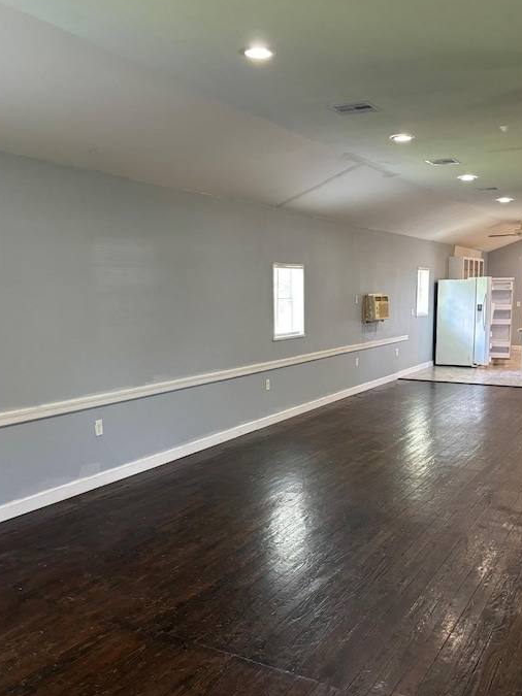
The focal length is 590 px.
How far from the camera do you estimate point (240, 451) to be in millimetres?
5468

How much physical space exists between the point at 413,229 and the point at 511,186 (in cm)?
252

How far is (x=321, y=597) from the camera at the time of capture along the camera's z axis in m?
2.80

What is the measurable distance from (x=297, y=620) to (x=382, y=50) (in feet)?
8.85

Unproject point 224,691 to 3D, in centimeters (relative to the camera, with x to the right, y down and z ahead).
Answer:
(-14, 127, 213)

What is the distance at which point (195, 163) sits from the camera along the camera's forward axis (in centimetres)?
470

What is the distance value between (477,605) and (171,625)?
1414 mm

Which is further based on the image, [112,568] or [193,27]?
[112,568]

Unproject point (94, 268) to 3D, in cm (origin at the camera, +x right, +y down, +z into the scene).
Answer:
(-121, -57, 437)

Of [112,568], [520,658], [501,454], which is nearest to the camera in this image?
[520,658]

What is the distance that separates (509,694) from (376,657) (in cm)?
50

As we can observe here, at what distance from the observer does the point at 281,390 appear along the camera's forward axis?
6.75 m

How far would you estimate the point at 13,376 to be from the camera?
3.84 meters

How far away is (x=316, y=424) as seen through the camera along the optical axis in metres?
6.58

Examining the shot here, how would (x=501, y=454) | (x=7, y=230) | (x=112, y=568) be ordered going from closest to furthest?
(x=112, y=568) < (x=7, y=230) < (x=501, y=454)

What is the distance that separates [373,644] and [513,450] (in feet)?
11.4

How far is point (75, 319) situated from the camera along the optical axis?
4235mm

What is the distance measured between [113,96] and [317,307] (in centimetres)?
429

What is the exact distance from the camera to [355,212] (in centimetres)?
743

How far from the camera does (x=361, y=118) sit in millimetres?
4126

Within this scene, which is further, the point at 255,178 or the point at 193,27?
the point at 255,178

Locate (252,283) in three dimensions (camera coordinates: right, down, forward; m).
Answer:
(-0.09, -0.66, 6.12)

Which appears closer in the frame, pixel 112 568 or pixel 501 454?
pixel 112 568
